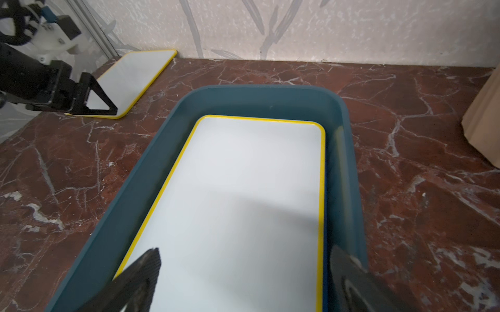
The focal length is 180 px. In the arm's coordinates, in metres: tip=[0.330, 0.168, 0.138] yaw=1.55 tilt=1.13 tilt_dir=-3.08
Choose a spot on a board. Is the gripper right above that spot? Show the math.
Board: at (244, 189)
Where the gripper would land: (263, 279)
Gap right in the picture ≈ -0.019 m
Gap up in the picture ≈ 0.092 m
Picture right, in the arm's axes = (cos(yaw), sin(yaw)) = (cos(1.55), sin(1.55)) = (0.021, 1.000)
Picture up, in the arm's axes = (-sin(yaw), cos(yaw)) = (-1.000, 0.021)
Move = gap right * picture right + gap up * picture up = -0.019 * (0.021, 1.000) + 0.092 * (-1.000, 0.021) = (-0.092, -0.017) m
Goal = tip + move = (0.330, 0.168) + (-0.092, -0.017) = (0.238, 0.151) m
Length of the move = sqrt((-0.092)^2 + (-0.017)^2) = 0.094 m
Lined up (within 0.02 m)? 0.094 >= 0.02, so no
